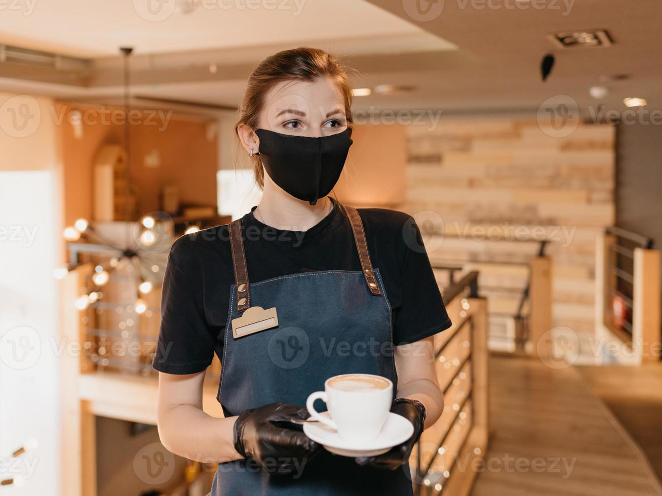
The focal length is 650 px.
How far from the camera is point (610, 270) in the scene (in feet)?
22.7

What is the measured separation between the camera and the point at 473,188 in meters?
7.70

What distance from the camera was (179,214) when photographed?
7.24 meters

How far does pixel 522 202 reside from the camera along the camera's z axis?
7.49 meters

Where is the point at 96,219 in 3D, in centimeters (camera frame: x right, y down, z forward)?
(-227, -27, 624)

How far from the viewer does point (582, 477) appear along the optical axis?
3.24 m

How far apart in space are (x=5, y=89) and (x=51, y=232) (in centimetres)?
161

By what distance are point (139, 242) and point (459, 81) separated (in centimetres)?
247

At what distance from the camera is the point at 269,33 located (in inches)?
153

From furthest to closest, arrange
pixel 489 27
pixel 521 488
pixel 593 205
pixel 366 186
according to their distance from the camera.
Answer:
pixel 366 186, pixel 593 205, pixel 521 488, pixel 489 27

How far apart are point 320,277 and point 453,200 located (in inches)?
268

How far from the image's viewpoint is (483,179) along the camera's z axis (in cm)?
763

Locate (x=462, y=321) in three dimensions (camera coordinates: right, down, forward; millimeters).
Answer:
(683, 380, 3356)

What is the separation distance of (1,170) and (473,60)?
12.8 feet

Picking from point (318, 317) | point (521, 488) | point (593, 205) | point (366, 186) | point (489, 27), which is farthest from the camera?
point (366, 186)

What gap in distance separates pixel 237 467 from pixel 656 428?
3.74 metres

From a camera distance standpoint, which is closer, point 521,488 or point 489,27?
point 489,27

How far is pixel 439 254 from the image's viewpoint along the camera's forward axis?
7.91m

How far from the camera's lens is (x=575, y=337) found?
24.0 ft

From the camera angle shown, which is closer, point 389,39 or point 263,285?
point 263,285

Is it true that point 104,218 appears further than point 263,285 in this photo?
Yes

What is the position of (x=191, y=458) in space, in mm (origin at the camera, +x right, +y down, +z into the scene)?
(-265, 400, 1221)

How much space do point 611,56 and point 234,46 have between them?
238cm
